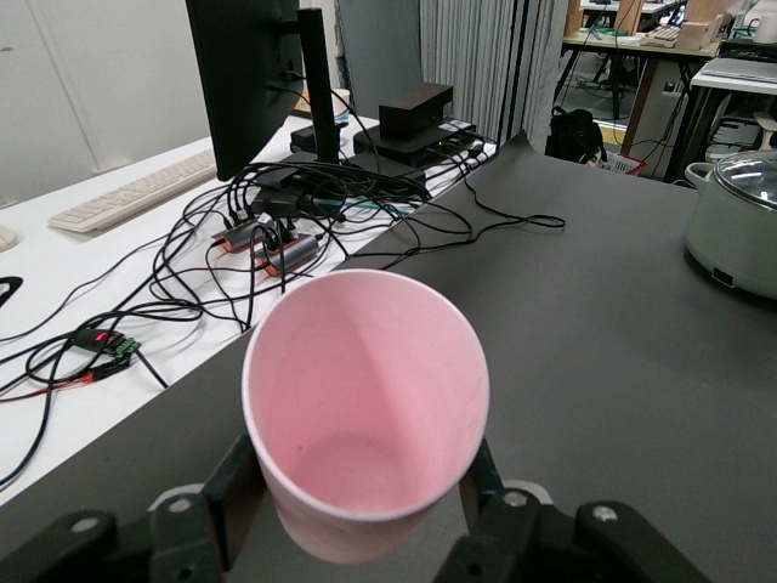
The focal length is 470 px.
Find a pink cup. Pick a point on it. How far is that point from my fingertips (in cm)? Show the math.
Where the fingertips would meet: pixel (362, 474), depth ≈ 16.4 cm
Pink cup: pixel (366, 373), depth ≈ 17.7 cm
Forward = object depth - fingertip depth = 17.7 - 16.4 = 1.3 cm
Right of the fingertips ≈ 0.0 cm
Down from the fingertips ≈ -3.3 cm
Total distance = √(forward² + right² + down²) = √(1.3² + 0.0² + (-3.3)²) = 3.5 cm
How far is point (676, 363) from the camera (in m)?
0.57
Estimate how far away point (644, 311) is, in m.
0.65
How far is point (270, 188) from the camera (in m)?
0.90
